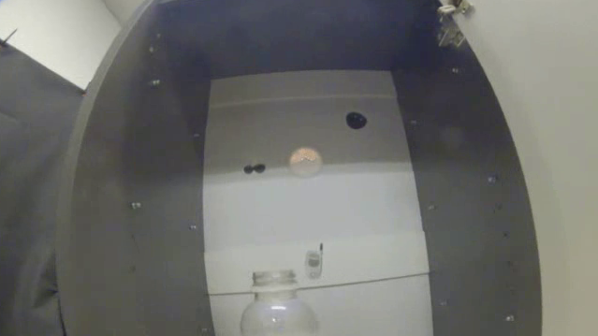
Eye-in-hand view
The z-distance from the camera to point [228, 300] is 41.5 cm.
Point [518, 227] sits 21.5 cm from the camera.
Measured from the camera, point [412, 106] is 48.2 cm away.
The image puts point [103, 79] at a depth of 22.5 cm.
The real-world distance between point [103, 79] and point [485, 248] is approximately 43.4 cm.
